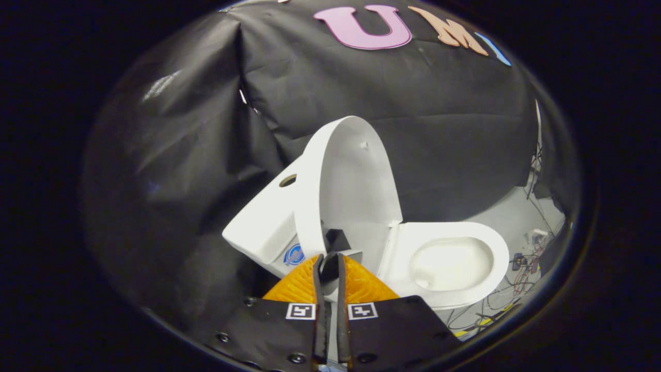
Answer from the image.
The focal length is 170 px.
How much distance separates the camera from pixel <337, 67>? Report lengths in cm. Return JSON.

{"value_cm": 40.5}

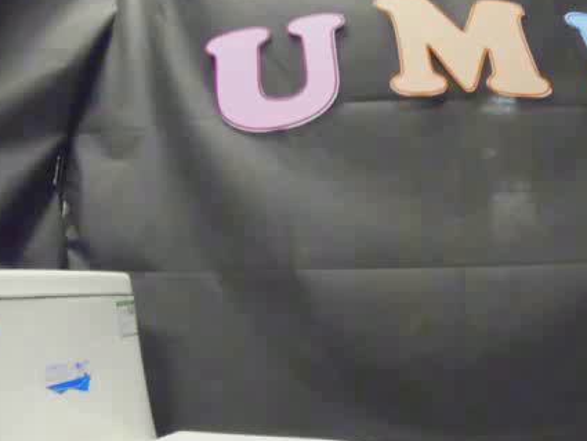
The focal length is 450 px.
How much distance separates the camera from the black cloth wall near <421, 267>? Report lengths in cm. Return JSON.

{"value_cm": 80.0}

